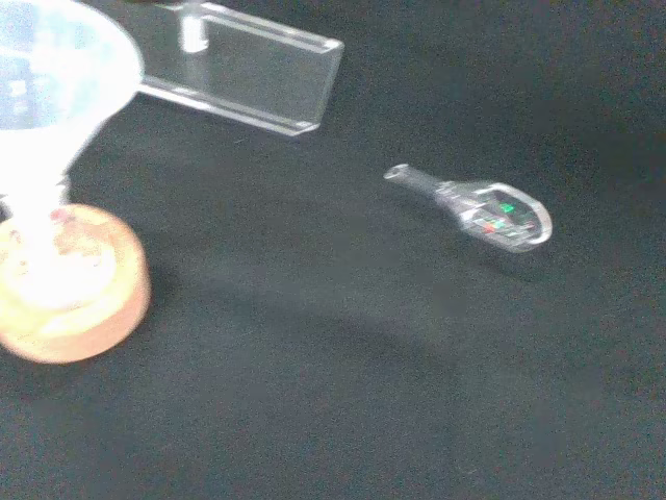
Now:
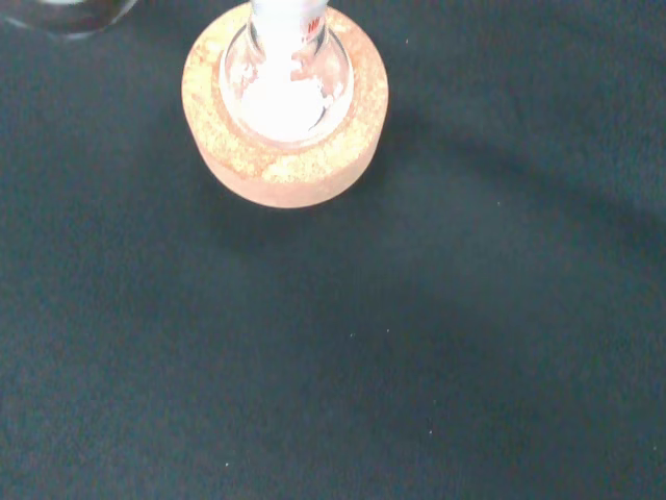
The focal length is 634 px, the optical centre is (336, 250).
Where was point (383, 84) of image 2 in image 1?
[137, 256]
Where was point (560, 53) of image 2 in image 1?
[285, 224]
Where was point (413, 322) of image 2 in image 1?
[183, 437]
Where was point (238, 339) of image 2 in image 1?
[28, 477]
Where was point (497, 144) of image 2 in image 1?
[244, 291]
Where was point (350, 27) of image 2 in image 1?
[109, 219]
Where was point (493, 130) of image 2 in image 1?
[240, 282]
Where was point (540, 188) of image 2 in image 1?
[279, 318]
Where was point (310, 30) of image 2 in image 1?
[56, 217]
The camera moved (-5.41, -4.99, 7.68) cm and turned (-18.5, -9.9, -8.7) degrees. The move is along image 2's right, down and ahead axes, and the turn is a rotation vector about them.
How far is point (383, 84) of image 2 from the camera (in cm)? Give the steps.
Match in image 1: (137, 256)
Lens distortion: small
Corrected for the turn = (137, 256) rotated by (18.5, 9.9, 8.7) degrees = (262, 26)
Disparity in x = 262 - 383 = -121 px
Pixels from centre = 262 - 336 = -74 px
Depth = (focal length · move right - pixels from centre · move ahead) / disparity = (634 · (-5.41) - (-74) · 7.68) / (-121) = (-3429.94 - (-568.32)) / (-121) = -2861.62 / (-121) = 23.6 cm
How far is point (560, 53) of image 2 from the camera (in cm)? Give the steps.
Match in image 1: (285, 224)
Lens distortion: small
Corrected for the turn = (285, 224) rotated by (18.5, 9.9, 8.7) degrees = (417, 9)
Disparity in x = 417 - 560 = -143 px
Pixels from centre = 417 - 336 = 81 px
Depth = (focal length · move right - pixels from centre · move ahead) / disparity = (634 · (-5.41) - 81 · 7.68) / (-143) = (-3429.94 - 622.08) / (-143) = -4052.02 / (-143) = 28.3 cm
